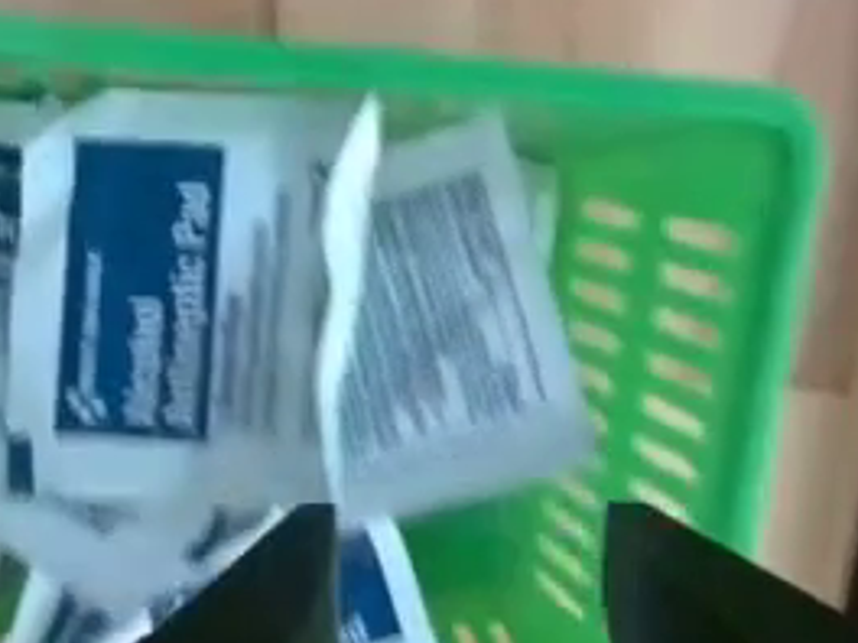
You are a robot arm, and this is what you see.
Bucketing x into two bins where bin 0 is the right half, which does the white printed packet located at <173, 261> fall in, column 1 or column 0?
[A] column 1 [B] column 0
A
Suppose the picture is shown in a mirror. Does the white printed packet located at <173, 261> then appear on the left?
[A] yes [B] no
B
